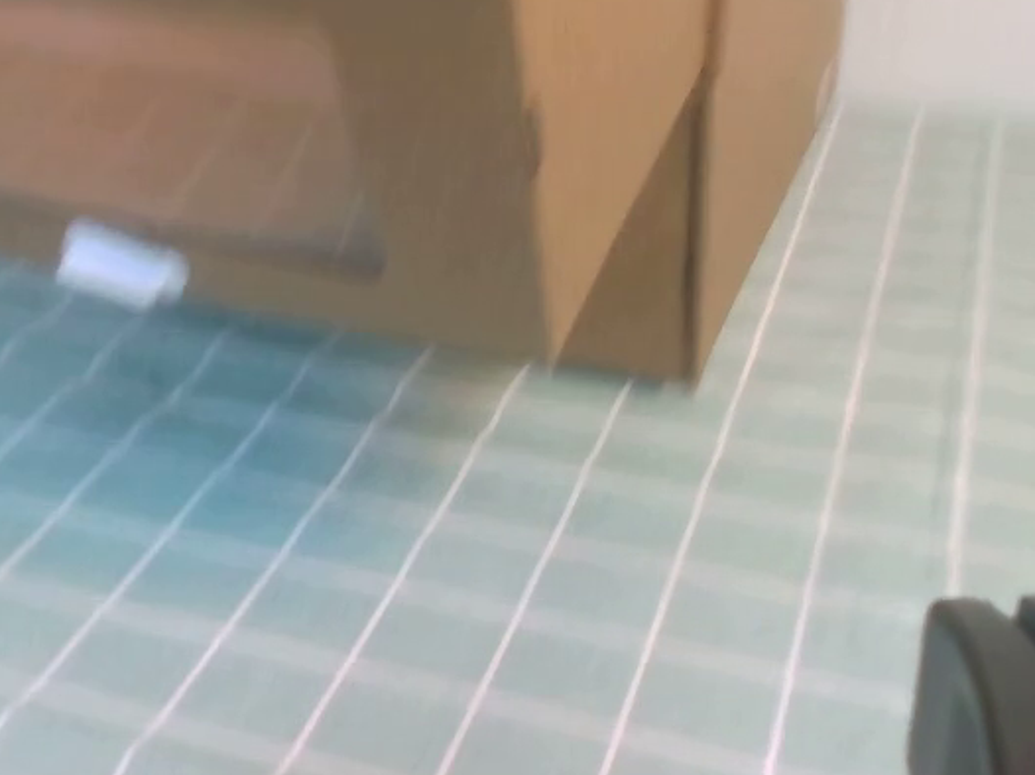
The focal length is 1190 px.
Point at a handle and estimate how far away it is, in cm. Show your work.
Location: (122, 264)
Endpoints: (62, 249), (183, 288)
Apparent size = √((183 - 62)² + (288 - 249)²) = 127 px
Physical size ≈ 3.7 cm
Depth = focal length × physical size / apparent size = 1190 × 3.7 / 127 = 34.7 cm
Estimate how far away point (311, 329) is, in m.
0.571
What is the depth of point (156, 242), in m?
0.339
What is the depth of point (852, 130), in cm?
73.0
